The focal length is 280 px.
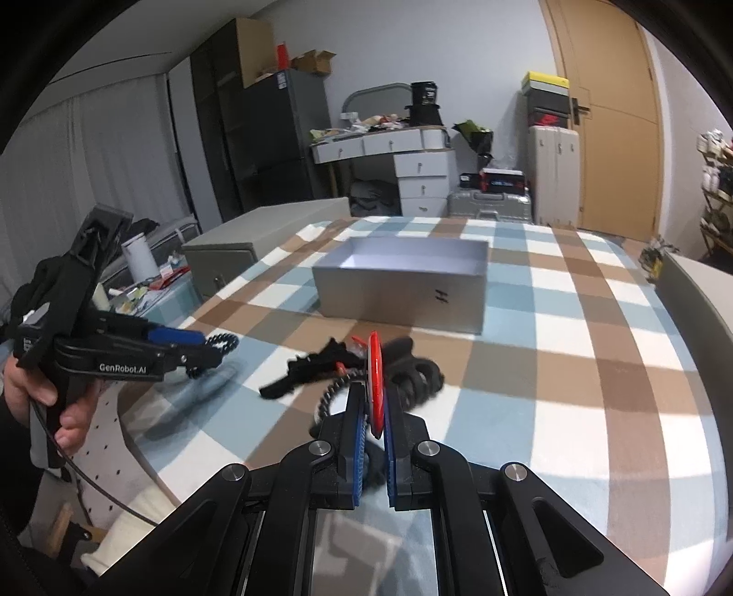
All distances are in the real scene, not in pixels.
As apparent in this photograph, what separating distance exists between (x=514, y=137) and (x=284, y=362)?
7.073 feet

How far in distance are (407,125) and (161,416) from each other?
1.96 meters

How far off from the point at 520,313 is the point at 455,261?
3.94 inches

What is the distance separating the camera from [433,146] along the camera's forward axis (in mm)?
1493

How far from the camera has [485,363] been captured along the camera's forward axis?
0.759 ft

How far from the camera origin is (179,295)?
0.79 meters

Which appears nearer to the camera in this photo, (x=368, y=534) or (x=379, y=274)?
(x=368, y=534)

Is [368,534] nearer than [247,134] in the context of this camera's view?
Yes

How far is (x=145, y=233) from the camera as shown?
1.65m

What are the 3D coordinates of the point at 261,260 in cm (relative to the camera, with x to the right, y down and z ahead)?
(-22.5, -11.6, 52.2)

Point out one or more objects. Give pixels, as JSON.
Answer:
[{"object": "red disc", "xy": [375, 380]}]

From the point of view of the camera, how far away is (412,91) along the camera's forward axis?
1334mm

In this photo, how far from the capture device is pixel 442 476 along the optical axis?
6.5 centimetres

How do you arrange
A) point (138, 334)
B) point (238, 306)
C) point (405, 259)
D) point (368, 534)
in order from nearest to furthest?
point (368, 534)
point (138, 334)
point (405, 259)
point (238, 306)

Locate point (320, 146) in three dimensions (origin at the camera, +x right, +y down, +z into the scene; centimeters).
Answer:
(-39.1, -124.0, 173.5)

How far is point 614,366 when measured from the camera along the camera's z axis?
0.628 feet

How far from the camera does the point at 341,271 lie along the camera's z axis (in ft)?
0.94

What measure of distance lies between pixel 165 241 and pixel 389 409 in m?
1.86
